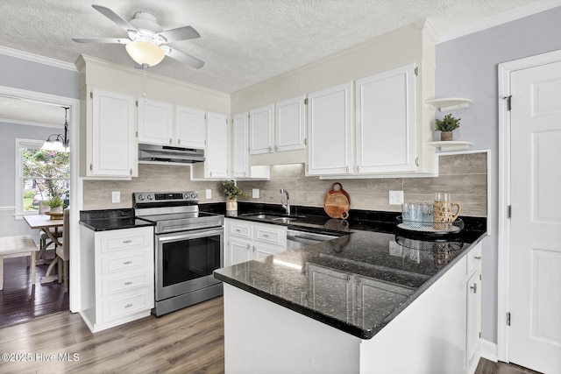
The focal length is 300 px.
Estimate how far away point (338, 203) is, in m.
3.041
